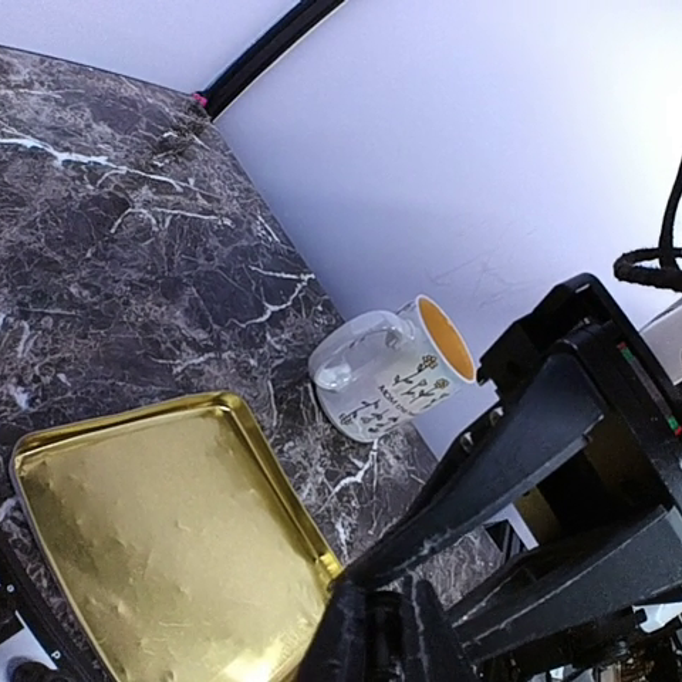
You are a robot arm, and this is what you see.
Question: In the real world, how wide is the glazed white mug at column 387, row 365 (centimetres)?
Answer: 13.8 centimetres

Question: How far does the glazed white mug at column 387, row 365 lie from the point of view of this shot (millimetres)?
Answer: 386 millimetres

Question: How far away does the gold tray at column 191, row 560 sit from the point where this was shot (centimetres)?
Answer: 23.2 centimetres

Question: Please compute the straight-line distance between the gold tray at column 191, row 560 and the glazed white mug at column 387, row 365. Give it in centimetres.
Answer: 21.3 centimetres

